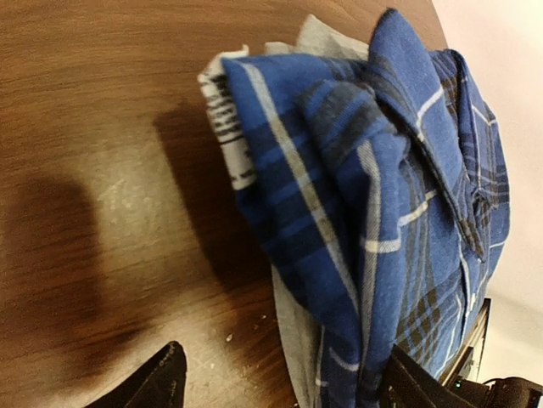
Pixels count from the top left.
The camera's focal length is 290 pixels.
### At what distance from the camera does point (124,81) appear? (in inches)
It's 4.0 inches away.

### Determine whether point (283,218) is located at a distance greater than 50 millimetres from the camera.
yes

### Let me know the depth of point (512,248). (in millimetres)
Roughly 394 millimetres.

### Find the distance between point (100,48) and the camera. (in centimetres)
Roughly 9.2 centimetres.

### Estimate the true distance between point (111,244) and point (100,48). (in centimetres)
My estimate is 8.4 centimetres.

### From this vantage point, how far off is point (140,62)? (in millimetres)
104 millimetres from the camera.

